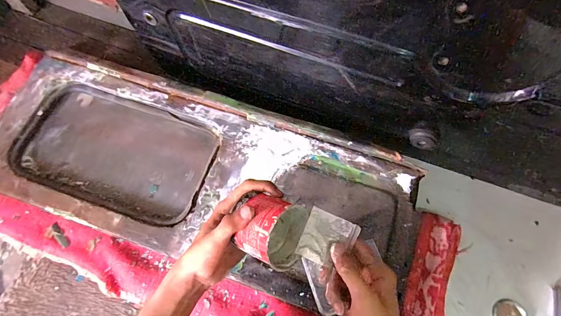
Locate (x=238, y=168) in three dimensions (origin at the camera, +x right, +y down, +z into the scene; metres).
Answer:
(-0.094, 0.024, 0.719)

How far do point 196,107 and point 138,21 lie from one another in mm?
223

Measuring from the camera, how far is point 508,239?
0.72 metres

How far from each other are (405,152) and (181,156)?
522 mm

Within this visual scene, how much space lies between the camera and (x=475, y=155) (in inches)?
30.05

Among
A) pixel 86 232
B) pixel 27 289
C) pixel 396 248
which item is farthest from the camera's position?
pixel 27 289

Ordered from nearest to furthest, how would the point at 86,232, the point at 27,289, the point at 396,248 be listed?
the point at 396,248
the point at 86,232
the point at 27,289

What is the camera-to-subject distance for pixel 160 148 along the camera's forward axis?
0.77 meters

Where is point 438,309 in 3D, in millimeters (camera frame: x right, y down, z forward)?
(331, 317, 640)

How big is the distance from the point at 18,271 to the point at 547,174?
1.86 m

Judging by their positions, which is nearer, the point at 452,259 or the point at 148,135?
the point at 452,259

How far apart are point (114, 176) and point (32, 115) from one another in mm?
248

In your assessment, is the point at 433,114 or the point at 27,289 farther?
the point at 27,289

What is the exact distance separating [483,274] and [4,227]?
1088mm

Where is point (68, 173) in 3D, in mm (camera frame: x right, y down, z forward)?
(-486, 36, 742)

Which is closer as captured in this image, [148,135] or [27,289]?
[148,135]

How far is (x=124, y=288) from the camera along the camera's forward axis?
0.69 m

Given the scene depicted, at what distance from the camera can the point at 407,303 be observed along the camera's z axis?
0.64 m

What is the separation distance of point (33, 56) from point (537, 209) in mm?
1340

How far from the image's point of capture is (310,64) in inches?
28.46

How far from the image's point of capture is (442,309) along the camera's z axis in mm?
650

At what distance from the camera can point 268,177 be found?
71.0 cm

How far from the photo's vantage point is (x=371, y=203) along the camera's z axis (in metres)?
0.69
